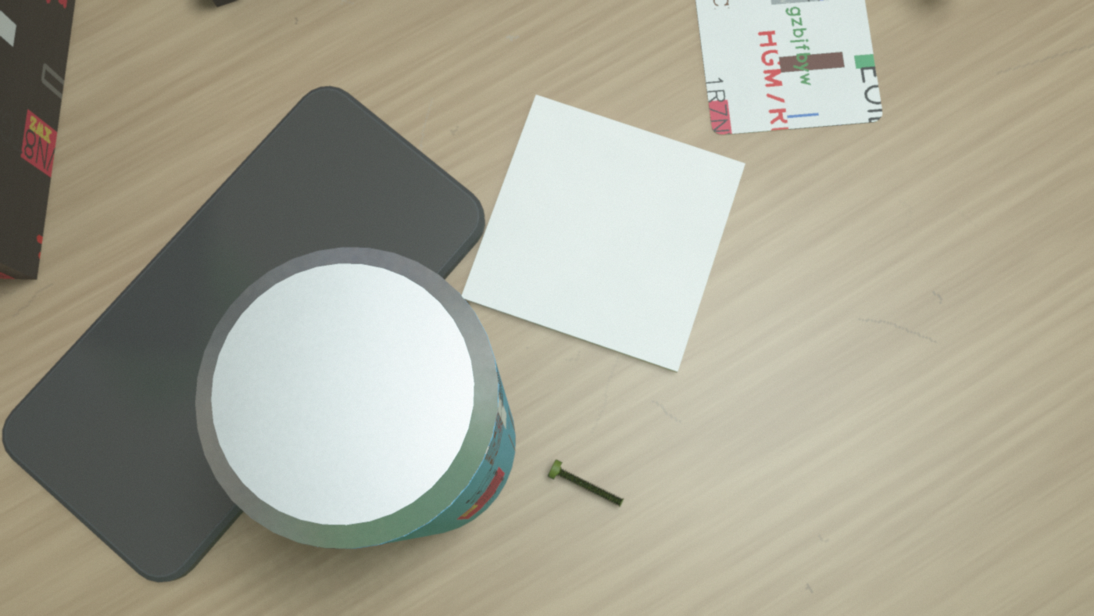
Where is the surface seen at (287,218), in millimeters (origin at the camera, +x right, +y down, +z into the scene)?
(-78, -27, 318)

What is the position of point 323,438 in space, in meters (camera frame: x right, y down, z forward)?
(-0.038, 0.022, 0.181)

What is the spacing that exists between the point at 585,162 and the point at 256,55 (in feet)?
0.362

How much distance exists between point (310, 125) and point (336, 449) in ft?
0.552

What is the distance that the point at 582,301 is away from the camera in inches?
12.56

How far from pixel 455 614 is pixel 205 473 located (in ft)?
0.270

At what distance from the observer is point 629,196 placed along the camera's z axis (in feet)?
1.067

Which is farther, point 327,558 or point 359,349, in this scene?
point 327,558

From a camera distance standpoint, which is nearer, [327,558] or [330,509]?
[330,509]

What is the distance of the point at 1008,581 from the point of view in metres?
0.307

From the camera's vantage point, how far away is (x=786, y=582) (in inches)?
12.07

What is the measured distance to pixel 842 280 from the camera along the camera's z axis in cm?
32.4

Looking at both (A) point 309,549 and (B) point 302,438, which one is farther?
(A) point 309,549

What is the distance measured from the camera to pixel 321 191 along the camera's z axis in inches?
12.59

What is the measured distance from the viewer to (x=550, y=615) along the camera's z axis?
304 mm

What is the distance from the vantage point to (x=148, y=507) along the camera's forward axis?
302 mm

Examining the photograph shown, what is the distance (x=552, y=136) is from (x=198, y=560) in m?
0.163

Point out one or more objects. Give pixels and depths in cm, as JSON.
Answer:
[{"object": "bolt", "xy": [583, 483], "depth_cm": 30.7}, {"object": "tile", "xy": [604, 233], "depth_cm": 32.3}]
